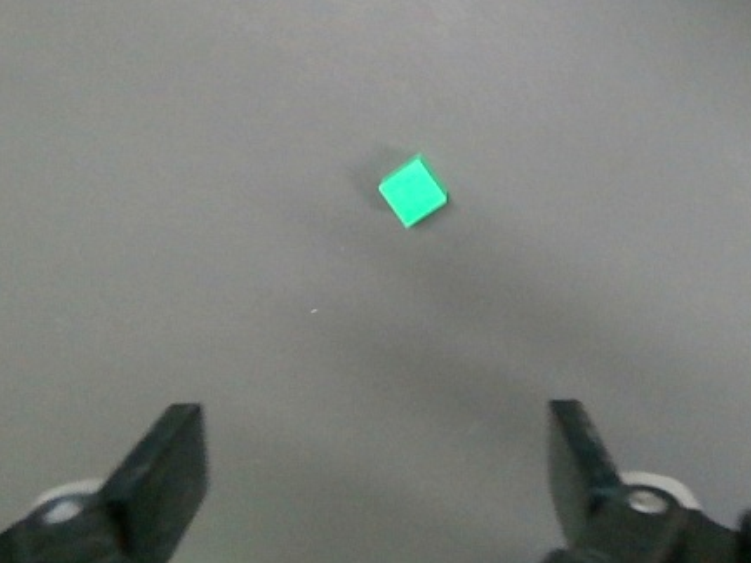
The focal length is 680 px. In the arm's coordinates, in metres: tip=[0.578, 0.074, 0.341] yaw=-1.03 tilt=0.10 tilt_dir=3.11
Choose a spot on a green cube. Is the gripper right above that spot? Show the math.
Green cube: at (412, 190)
Spot straight below the gripper: (430, 207)
Offset right in the picture ≈ -0.013 m
Offset up in the picture ≈ 0.013 m
Picture right, in the arm's axes = (cos(yaw), sin(yaw)) = (cos(-1.03), sin(-1.03)) = (0.515, -0.857)
Picture up, in the arm's axes = (-sin(yaw), cos(yaw)) = (0.857, 0.515)
Move = offset right × picture right + offset up × picture up = -0.013 × (0.515, -0.857) + 0.013 × (0.857, 0.515) = (0.004, 0.018) m
New position = tip + move = (0.578, 0.074) + (0.004, 0.018) = (0.582, 0.092) m
Length of the move = √(0.004² + 0.018²) = 0.018 m
Lined up (within 0.02 m)? 0.018 < 0.02, so yes
